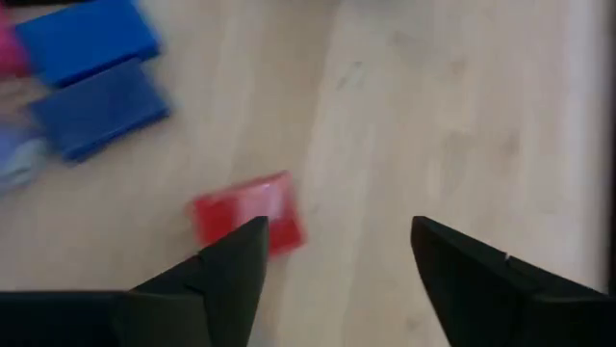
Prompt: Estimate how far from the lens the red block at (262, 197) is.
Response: about 16.9 centimetres

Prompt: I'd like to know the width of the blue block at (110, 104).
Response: about 3.2 centimetres

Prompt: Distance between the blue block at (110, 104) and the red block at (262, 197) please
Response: about 9.1 centimetres

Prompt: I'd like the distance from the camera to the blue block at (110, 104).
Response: about 15.9 centimetres

